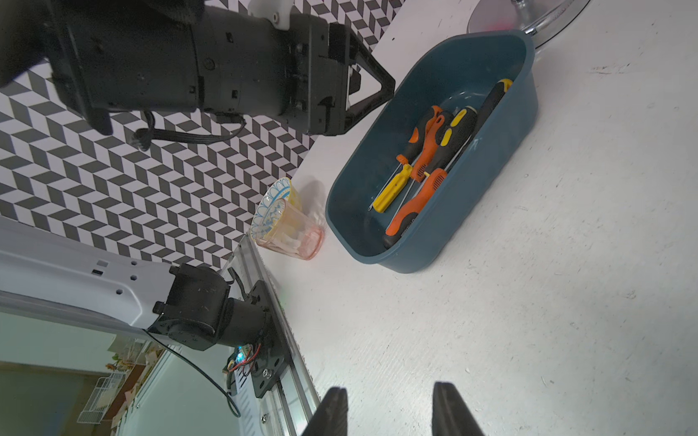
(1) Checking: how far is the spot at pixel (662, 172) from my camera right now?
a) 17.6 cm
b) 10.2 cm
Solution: a
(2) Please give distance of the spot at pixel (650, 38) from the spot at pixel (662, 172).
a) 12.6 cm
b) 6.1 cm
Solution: a
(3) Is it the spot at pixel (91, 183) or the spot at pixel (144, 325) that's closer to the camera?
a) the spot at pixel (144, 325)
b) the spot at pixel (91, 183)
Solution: a
